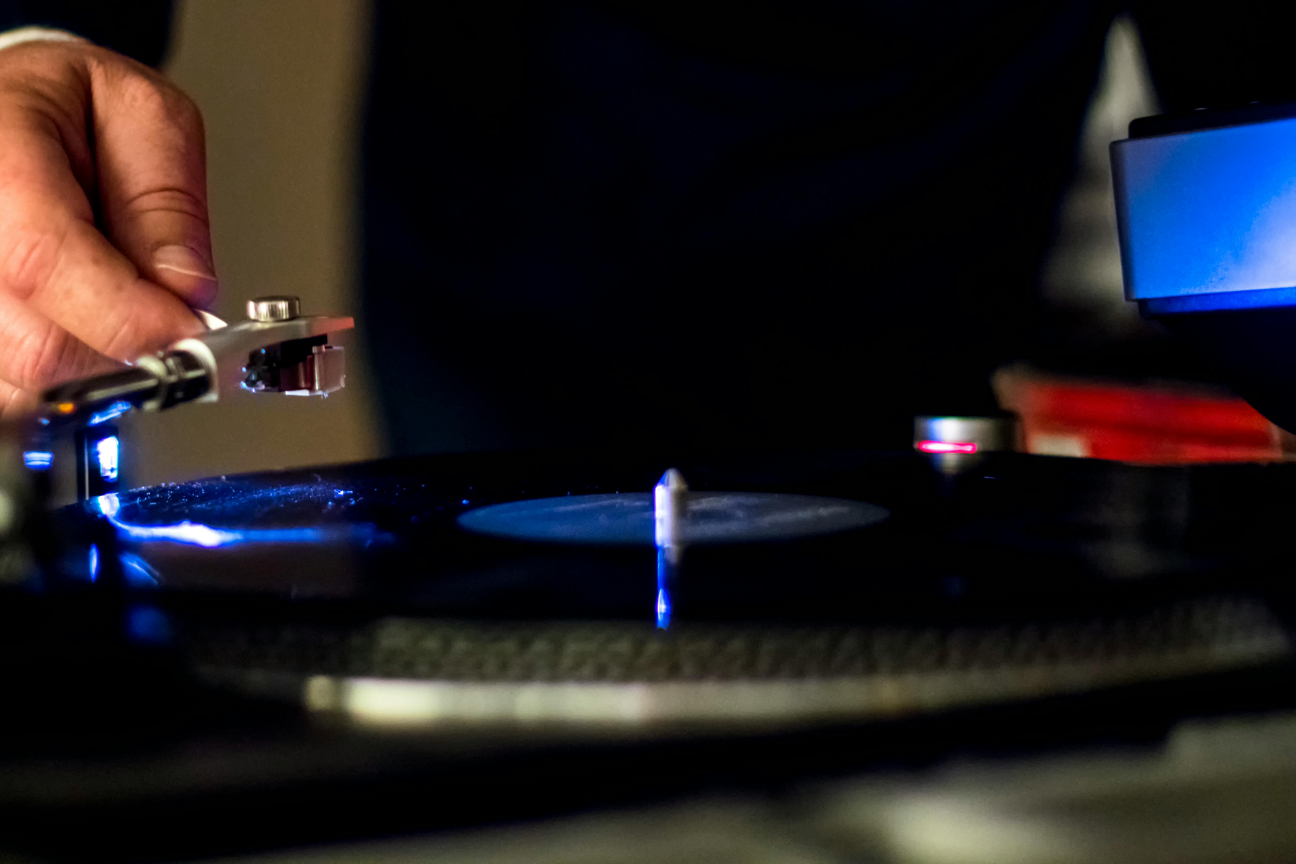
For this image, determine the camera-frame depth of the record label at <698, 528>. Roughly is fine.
Looks like 45 centimeters.

